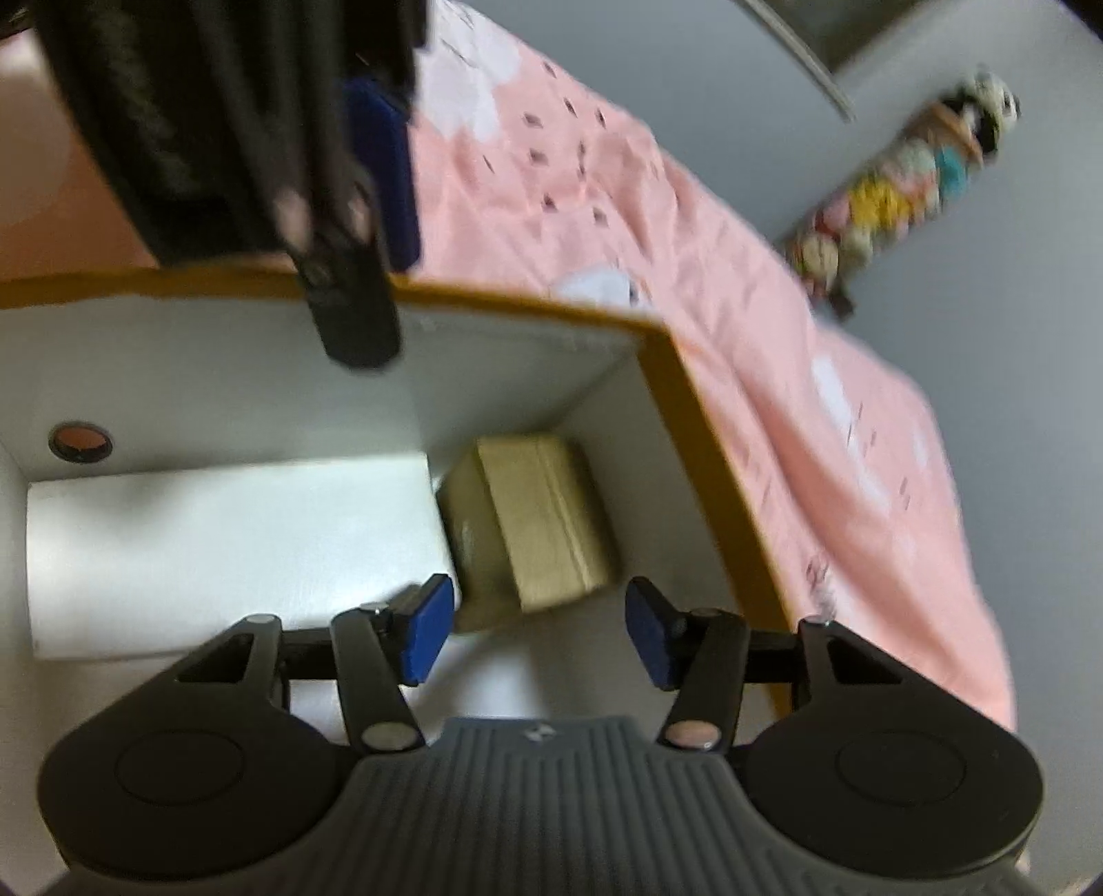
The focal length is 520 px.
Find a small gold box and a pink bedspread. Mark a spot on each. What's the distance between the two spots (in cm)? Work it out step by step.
Small gold box: at (526, 524), depth ≈ 16.4 cm
Pink bedspread: at (545, 191), depth ≈ 33.4 cm
Offset in the image plane ≈ 21.4 cm
Depth offset = 33.4 - 16.4 = 17.0 cm
Straight-line distance = sqrt(offset in the image plane^2 + depth offset^2) = sqrt(21.4^2 + 17.0^2) = 27.3 cm
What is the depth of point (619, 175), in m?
0.367
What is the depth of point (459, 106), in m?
0.255
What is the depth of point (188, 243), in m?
0.047
